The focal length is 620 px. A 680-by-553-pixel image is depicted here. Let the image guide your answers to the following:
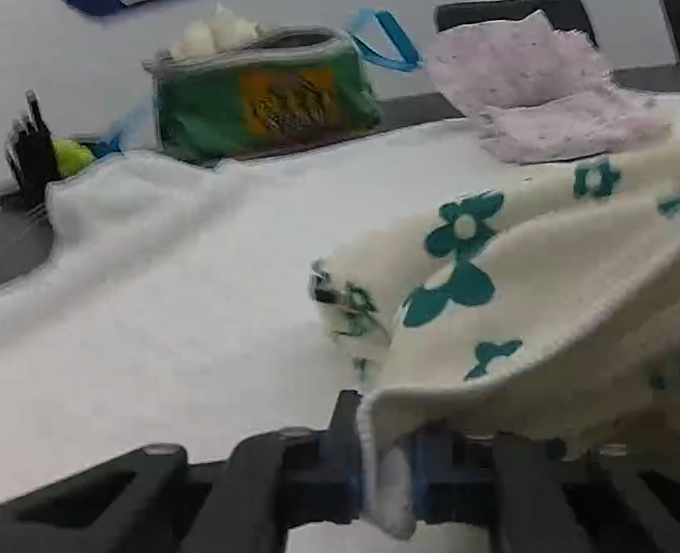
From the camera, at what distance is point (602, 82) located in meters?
0.589

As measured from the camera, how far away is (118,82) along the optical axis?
227.4 centimetres

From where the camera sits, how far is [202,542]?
0.073 meters

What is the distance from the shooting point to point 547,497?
8.0 centimetres

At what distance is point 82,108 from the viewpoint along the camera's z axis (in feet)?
7.521
